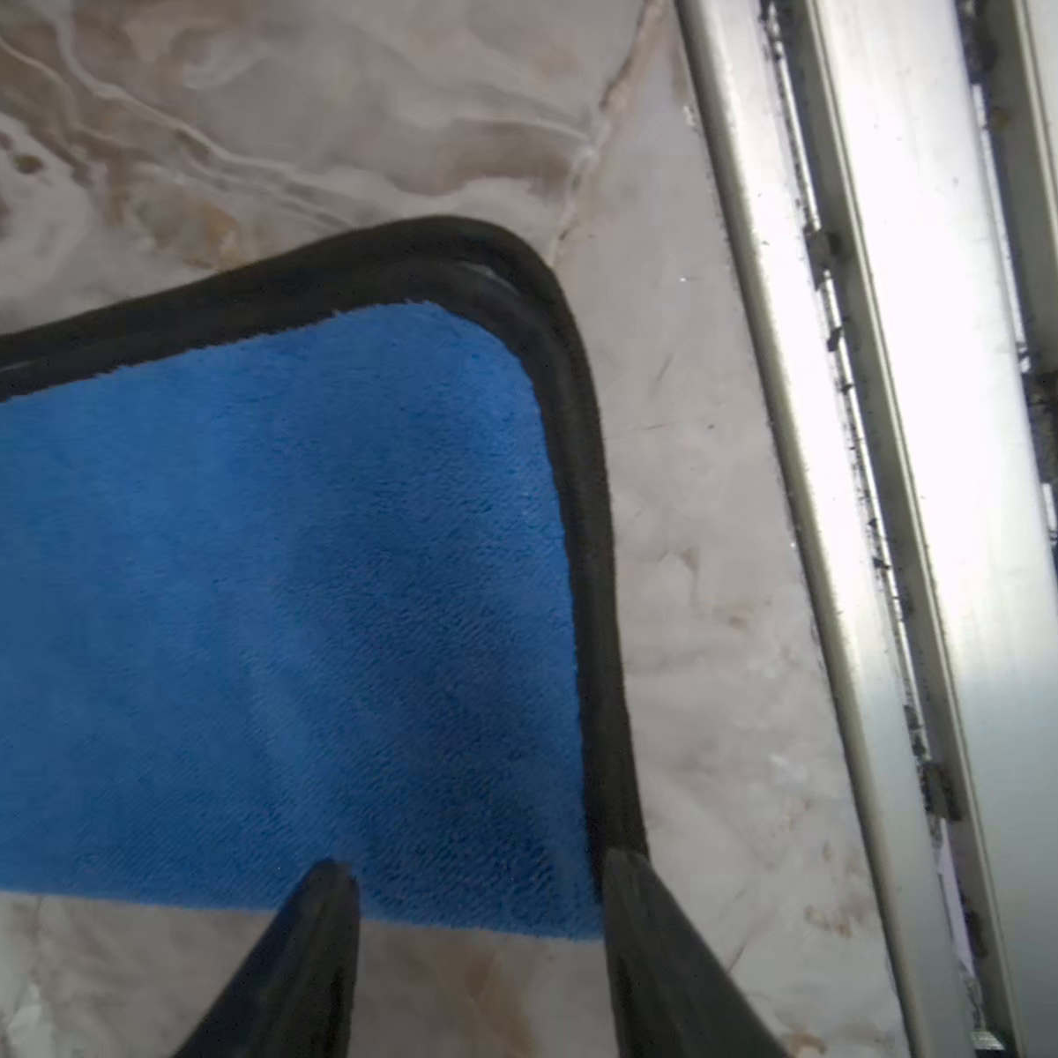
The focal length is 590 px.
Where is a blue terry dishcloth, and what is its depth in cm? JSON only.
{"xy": [225, 567], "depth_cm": 14.9}
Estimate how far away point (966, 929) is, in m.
0.13
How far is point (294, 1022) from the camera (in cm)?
6.5
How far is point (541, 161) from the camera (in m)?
0.12
